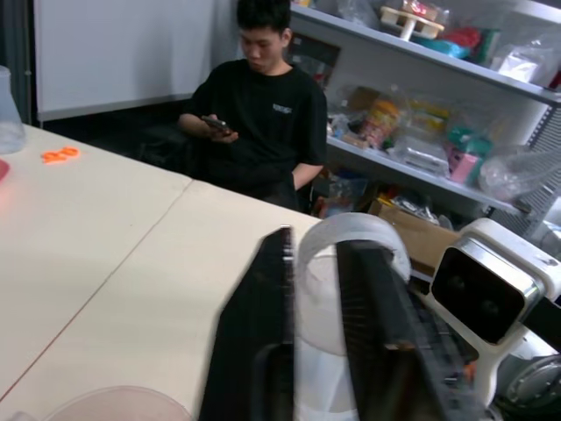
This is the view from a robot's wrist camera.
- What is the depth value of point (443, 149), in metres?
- 1.586 metres
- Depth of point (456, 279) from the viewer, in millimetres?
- 167 millimetres
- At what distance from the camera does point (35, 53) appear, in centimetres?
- 85.0 centimetres
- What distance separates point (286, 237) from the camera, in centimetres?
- 8.9 centimetres
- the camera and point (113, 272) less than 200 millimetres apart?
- no
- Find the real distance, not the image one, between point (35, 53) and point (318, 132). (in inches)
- 33.0 inches
